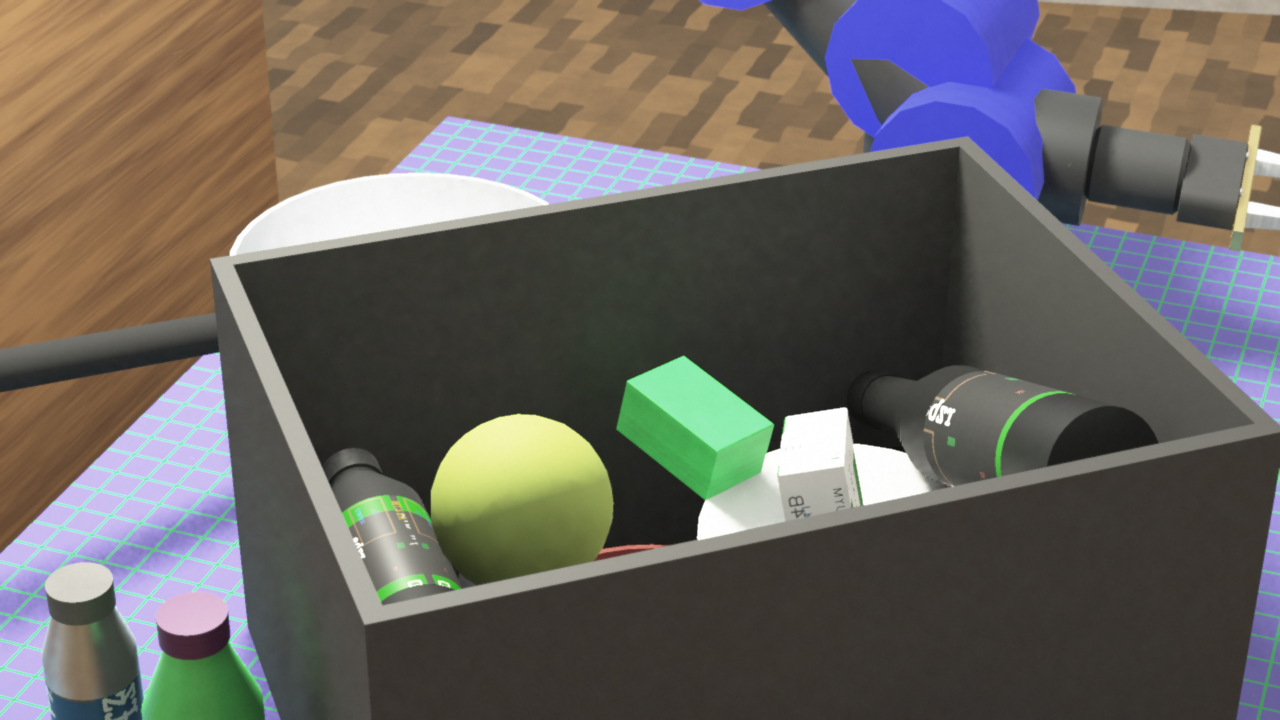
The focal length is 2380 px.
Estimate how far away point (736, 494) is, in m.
1.164
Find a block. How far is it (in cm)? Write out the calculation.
Location: (694, 427)
Opposite edges: (631, 379), (755, 474)
Span in the image = √((755 − 631)² + (474 − 379)²) = 156 px
Actual span ≈ 7.6 cm
Depth = focal length × actual span ÷ span in the image = 2380 × 7.6 ÷ 156 = 115.9 cm
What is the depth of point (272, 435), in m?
1.035
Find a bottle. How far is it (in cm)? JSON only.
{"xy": [990, 423], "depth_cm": 109.8}
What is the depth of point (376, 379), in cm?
118.6
